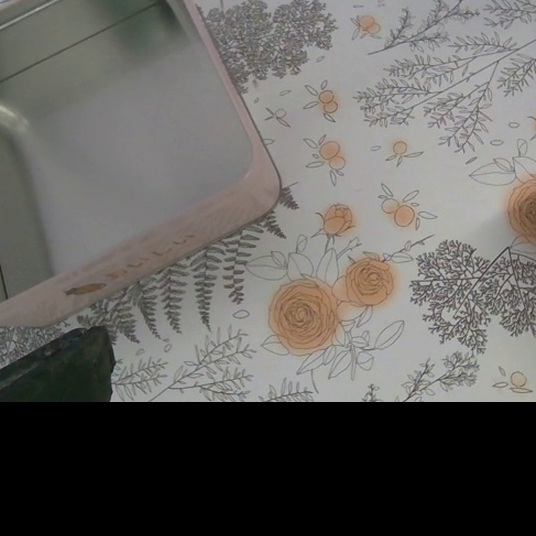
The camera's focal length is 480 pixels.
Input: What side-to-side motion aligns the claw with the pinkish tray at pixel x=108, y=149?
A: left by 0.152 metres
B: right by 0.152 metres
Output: A: left by 0.152 metres
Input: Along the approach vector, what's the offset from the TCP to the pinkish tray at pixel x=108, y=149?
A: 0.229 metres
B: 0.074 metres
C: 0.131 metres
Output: A: 0.229 metres
